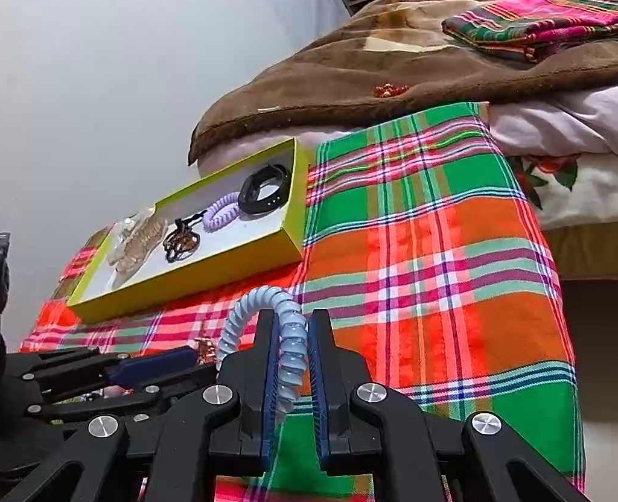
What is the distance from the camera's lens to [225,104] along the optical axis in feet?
2.068

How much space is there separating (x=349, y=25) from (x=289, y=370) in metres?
0.813

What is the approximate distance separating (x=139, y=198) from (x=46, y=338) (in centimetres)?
85.7

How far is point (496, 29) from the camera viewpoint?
1.566 feet

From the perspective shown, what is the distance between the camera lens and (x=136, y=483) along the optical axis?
2.52 inches

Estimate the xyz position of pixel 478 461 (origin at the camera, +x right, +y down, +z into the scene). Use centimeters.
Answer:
(3.4, 4.2, 6.0)

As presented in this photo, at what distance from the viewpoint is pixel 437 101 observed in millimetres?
415

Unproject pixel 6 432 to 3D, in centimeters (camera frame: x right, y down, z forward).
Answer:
(-12.1, 7.8, 10.0)

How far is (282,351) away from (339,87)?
52.4cm

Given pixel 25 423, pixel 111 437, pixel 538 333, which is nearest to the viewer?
pixel 111 437

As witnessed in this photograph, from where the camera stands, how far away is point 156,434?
69mm

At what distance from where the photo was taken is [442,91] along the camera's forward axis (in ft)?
1.371

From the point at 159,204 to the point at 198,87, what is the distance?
105.2 centimetres

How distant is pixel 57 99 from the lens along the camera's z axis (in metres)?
0.878

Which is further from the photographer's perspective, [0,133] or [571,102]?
[0,133]

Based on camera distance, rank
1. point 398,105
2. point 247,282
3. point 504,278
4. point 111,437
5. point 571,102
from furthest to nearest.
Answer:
point 398,105, point 571,102, point 247,282, point 504,278, point 111,437

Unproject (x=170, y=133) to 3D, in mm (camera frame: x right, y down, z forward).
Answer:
(-494, -417, 1218)

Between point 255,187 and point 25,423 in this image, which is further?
point 255,187

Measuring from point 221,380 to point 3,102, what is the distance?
3.845 feet

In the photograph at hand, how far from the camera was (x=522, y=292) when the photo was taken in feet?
0.563

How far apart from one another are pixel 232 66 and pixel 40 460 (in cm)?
157.2

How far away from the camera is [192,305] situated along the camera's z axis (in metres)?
0.302

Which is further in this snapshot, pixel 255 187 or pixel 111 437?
pixel 255 187
